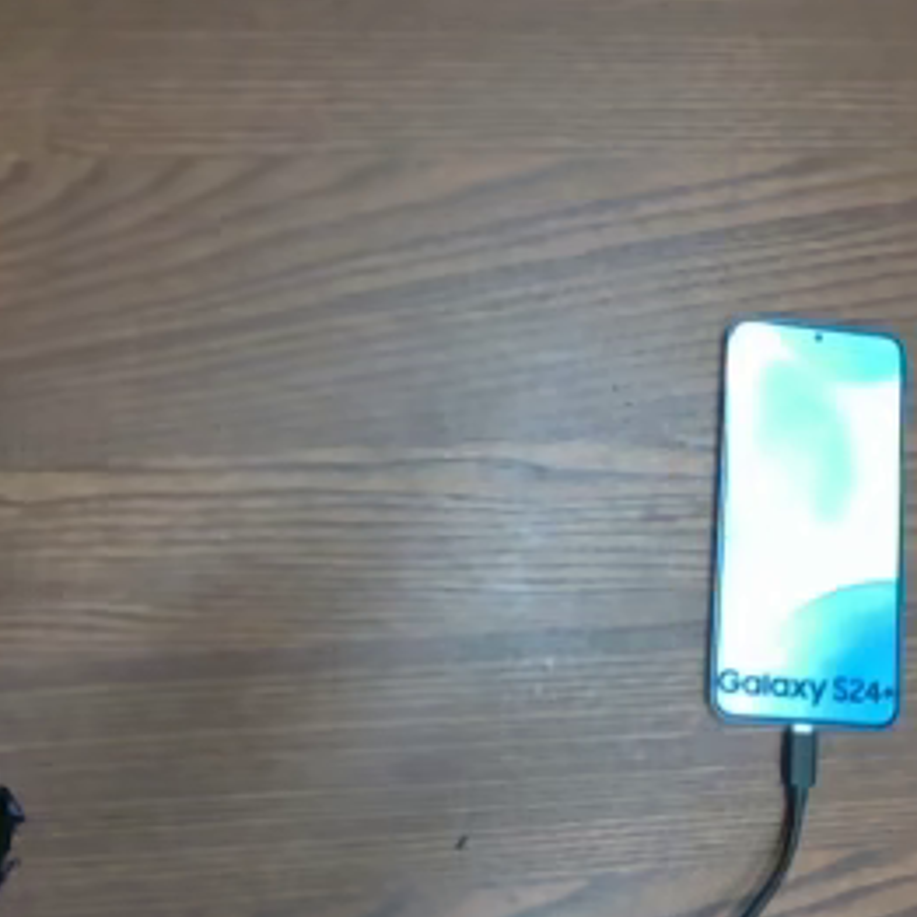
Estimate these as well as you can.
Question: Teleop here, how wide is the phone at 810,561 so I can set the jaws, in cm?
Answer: The phone at 810,561: about 7.4 cm.

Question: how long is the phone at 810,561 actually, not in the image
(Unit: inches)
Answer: Estimated 6.2 in.

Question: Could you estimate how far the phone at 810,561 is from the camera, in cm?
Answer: It's 44.8 cm away.

